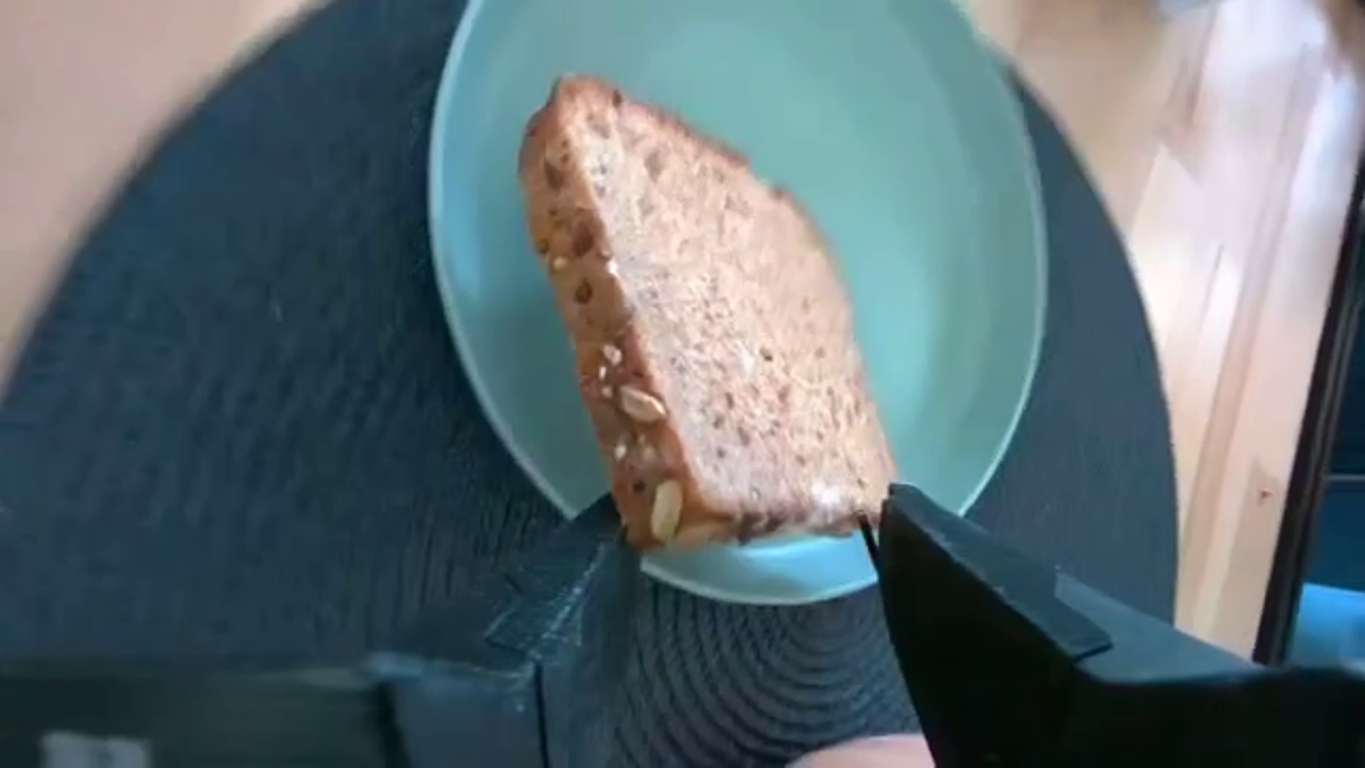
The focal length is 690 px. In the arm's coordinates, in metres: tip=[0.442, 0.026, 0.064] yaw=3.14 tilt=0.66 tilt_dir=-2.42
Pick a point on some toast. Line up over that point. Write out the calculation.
Toast: pixel (704, 363)
Spot straight below the gripper: (752, 511)
Error right in the image: about -0.005 m
Error up in the image: about 0.023 m
Image right, in the arm's axes = (cos(yaw), sin(yaw)) = (cos(3.14), sin(3.14)) = (-1.000, 0.002)
Image up, in the arm's axes = (-sin(yaw), cos(yaw)) = (-0.002, -1.000)
Move = error right * image right + error up * image up = -0.005 * (-1.000, 0.002) + 0.023 * (-0.002, -1.000) = (0.005, -0.023) m
New position = tip + move = (0.442, 0.026) + (0.005, -0.023) = (0.447, 0.003) m
Distance to move = sqrt(0.005^2 + (-0.023)^2) = 0.024 m
Lined up before the move (within 0.02 m)? 0.024 >= 0.02, so no
